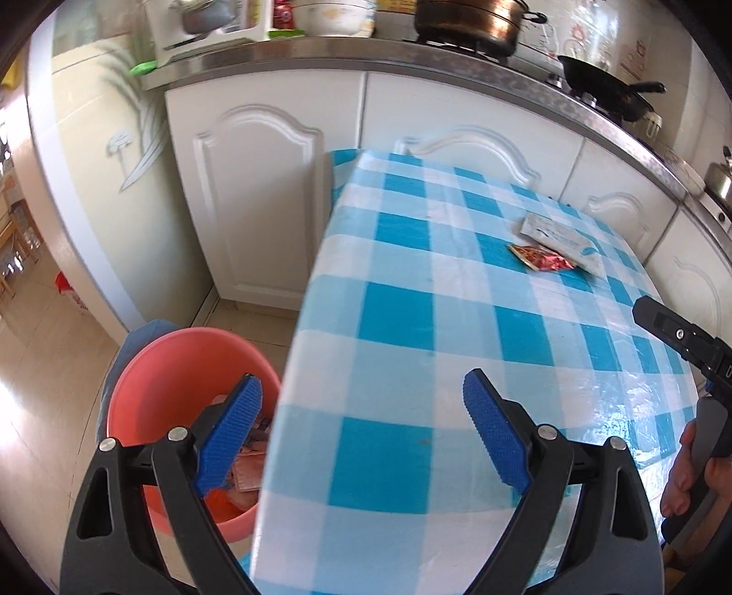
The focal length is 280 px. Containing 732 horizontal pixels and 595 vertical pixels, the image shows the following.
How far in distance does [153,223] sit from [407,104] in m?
0.62

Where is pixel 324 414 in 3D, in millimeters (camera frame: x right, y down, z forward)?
(-22, 69, 156)

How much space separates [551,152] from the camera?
14.80 inches

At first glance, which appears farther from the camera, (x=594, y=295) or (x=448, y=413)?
(x=594, y=295)

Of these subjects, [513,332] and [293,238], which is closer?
[513,332]

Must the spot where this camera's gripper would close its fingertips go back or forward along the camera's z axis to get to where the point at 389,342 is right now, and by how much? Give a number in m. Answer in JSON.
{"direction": "forward", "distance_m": 0.063}

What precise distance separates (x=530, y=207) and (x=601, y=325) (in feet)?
0.78

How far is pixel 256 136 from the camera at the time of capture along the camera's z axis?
429 mm

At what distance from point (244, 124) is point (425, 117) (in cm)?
32.1

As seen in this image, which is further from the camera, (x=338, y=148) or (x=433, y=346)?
(x=338, y=148)

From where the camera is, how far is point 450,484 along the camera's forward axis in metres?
0.13

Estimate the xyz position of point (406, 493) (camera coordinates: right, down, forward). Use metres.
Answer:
(0.025, 0.109, 0.128)

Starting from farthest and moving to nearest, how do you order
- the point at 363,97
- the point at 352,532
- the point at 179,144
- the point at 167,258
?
the point at 167,258, the point at 179,144, the point at 363,97, the point at 352,532

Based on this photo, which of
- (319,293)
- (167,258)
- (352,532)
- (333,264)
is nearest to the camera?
(352,532)

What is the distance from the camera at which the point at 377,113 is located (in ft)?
1.27

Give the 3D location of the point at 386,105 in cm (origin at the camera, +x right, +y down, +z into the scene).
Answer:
(4.0, -31.2, 37.6)

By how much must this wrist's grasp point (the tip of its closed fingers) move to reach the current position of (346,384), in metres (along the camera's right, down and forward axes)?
(-0.010, 0.019, 0.040)

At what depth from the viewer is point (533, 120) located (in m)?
0.34

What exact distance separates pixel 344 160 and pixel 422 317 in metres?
0.33

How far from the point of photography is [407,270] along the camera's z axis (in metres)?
0.24

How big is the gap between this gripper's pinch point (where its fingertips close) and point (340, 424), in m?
0.05

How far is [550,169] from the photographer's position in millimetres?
401

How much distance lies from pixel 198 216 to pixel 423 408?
0.66 meters

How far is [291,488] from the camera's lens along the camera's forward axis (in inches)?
4.89

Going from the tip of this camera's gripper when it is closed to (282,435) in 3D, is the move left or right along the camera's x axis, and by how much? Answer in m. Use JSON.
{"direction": "left", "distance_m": 0.046}

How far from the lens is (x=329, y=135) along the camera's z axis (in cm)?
42.6

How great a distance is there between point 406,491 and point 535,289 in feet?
0.76
